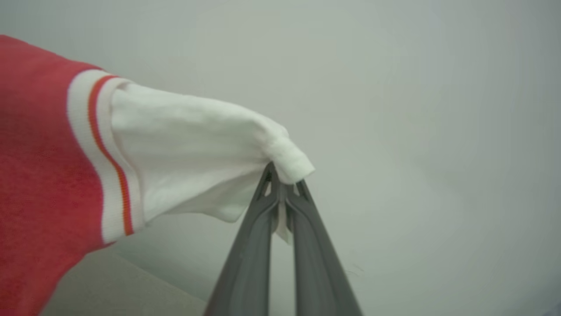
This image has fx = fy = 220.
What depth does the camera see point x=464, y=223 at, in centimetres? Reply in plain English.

Maybe 50.8 cm.

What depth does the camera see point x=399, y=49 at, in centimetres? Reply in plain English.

Maybe 39.6 cm.

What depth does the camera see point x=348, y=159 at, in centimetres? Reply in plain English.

Maybe 47.3 cm.

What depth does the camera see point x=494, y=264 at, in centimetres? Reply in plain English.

Maybe 46.3 cm.

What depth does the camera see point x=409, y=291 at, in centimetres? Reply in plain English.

Maybe 57.4 cm.

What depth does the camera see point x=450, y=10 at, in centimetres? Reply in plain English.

Maybe 32.7 cm.

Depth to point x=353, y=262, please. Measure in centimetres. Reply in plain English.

Somewhere near 55.1 cm.

